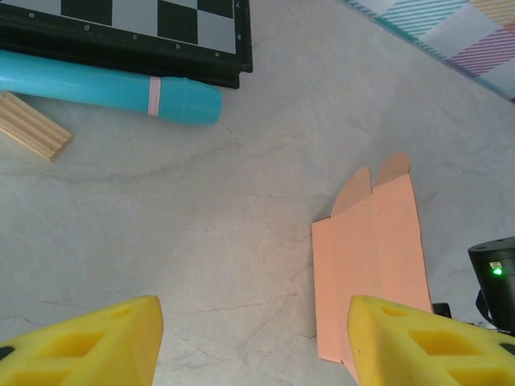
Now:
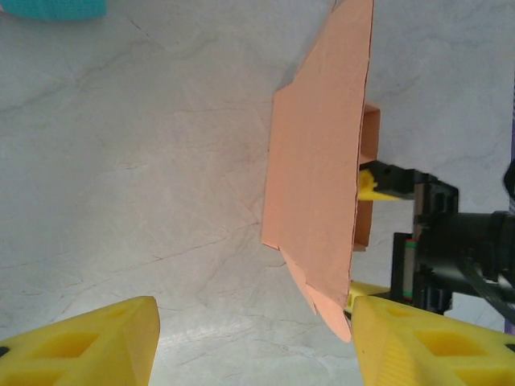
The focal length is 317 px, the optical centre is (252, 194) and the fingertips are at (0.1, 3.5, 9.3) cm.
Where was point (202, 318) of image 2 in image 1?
[239, 373]
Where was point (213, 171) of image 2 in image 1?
[267, 244]
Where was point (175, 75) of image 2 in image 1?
[250, 168]
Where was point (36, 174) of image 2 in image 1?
[143, 224]
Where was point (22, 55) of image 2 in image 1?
[155, 142]
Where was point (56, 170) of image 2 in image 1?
[156, 224]
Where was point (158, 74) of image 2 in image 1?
[239, 166]
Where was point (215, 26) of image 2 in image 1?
[282, 138]
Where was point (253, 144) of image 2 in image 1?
[300, 228]
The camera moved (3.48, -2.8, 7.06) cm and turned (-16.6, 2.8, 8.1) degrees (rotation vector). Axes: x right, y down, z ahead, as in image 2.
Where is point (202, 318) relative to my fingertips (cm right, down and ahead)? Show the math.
Same point in image 1: (239, 373)
Lens distortion: small
Without the rotation = (239, 373) rotated by (16.6, -2.8, -8.1) degrees = (242, 268)
Shift in y = 268 - 318 = -50 px
Pixels from centre = 268 - 194 = 74 px
Depth = (focal length * move down - pixels from centre * move ahead) / shift = (317 * (-2.8) - 74 * 7.06) / (-50) = (-887.6 - 522.44) / (-50) = -1410.04 / (-50) = 28.2 cm
Right of the camera: about -4.5 cm
Down from the camera: about 11.2 cm
From the fingertips = (right, down, depth) - fingertips = (-4.5, 11.2, 28.2) - (0.1, 3.5, 9.3) = (-4.6, 7.7, 18.9) cm
Would the fingertips close on that exact spot? no
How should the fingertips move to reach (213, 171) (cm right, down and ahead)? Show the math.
Same point in image 1: (267, 244)
Lens distortion: small
Without the rotation = (267, 244) rotated by (16.6, -2.8, -8.1) degrees = (252, 150)
Shift in x = 252 - 213 = 39 px
Pixels from centre = 252 - 252 = 0 px
Depth = (focal length * move right - pixels from centre * move ahead) / shift = (317 * 3.48 - 0 * 7.06) / 39 = (1103.16 - 0) / 39 = 1103.16 / 39 = 28.3 cm
Right of the camera = (x - centre x) * depth / focal length = (213 - 252) * 28.3 / 317 = -3.5 cm
Down from the camera = (y - centre y) * depth / focal length = (171 - 194) * 28.3 / 317 = -2.1 cm
From the fingertips = (right, down, depth) - fingertips = (-3.5, -2.1, 28.3) - (0.1, 3.5, 9.3) = (-3.6, -5.6, 19.0) cm
Would the fingertips close on that exact spot? no
